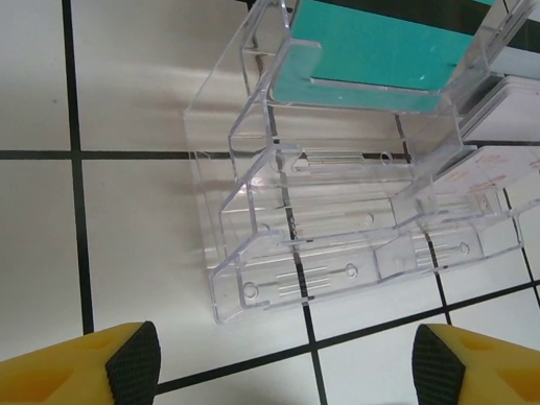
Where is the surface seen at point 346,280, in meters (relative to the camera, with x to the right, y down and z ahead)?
(0.041, 0.042, 0.224)

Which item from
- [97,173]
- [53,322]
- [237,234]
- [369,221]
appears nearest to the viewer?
[53,322]

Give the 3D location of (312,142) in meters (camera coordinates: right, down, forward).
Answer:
(0.025, -0.035, 0.239)

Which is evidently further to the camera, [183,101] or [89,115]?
[183,101]

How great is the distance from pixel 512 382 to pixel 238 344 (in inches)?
5.35

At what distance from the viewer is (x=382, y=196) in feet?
0.832

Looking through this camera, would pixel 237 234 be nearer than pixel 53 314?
No

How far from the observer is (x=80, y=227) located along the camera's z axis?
0.560 feet

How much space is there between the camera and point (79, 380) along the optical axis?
6.7 cm

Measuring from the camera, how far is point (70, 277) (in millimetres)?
164

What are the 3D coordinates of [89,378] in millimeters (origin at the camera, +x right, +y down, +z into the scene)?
(-29, 28, 68)

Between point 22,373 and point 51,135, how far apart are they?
128mm

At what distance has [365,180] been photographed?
0.821 ft

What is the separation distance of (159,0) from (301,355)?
19.6cm

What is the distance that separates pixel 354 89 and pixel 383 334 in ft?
0.457

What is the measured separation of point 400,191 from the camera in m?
0.259

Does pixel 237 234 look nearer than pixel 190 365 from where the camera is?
No

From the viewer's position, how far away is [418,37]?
0.493 feet

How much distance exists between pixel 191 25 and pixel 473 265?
0.234 meters

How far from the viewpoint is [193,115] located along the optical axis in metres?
0.208

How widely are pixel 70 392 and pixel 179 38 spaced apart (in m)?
0.192

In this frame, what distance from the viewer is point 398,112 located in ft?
0.581

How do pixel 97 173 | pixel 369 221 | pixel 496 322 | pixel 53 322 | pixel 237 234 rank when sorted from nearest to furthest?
1. pixel 53 322
2. pixel 97 173
3. pixel 237 234
4. pixel 369 221
5. pixel 496 322
